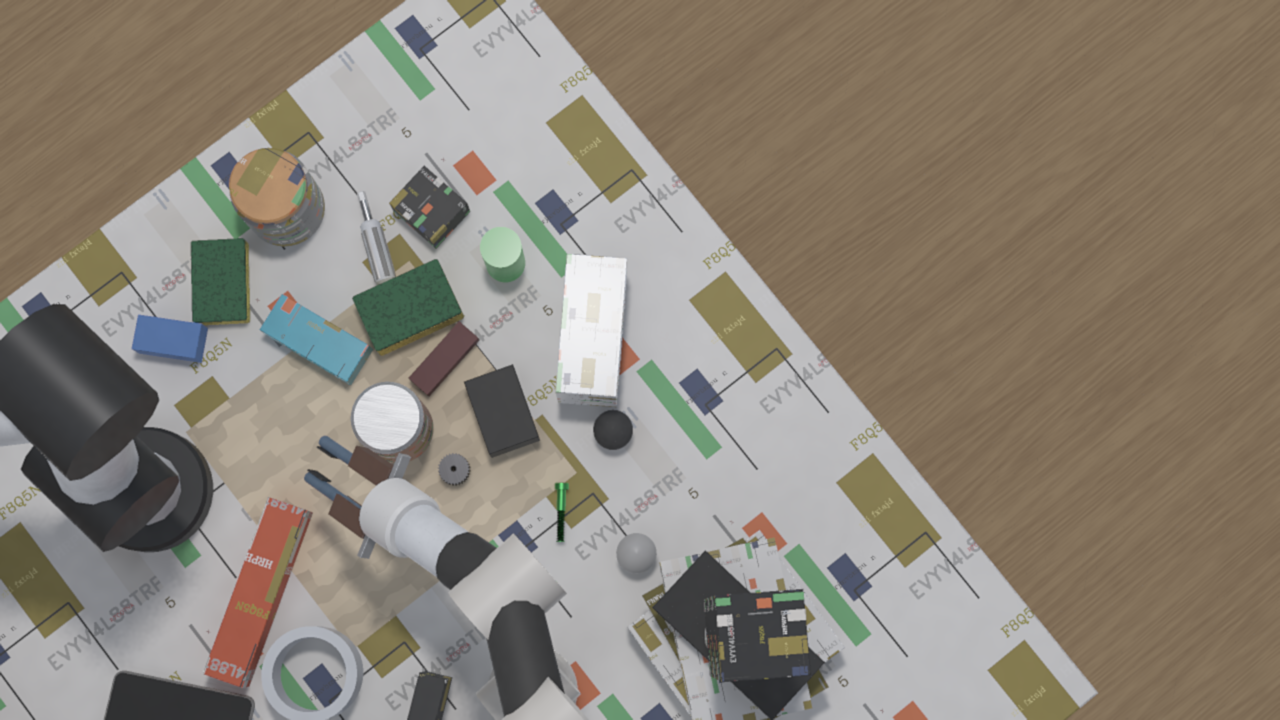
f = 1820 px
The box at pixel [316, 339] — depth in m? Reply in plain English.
Roughly 1.93 m.
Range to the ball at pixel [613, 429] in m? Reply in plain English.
1.91 m.
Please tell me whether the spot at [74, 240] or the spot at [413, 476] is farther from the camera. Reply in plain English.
The spot at [74, 240] is farther.
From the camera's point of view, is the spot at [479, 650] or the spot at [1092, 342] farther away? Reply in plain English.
I'd go with the spot at [1092, 342].
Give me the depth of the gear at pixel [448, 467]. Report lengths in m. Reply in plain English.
It's about 1.93 m away.
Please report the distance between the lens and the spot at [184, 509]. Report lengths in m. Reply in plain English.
Close to 1.90 m.
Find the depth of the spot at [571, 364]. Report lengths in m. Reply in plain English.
Roughly 1.88 m from the viewpoint.
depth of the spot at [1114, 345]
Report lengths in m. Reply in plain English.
I'd estimate 2.90 m.
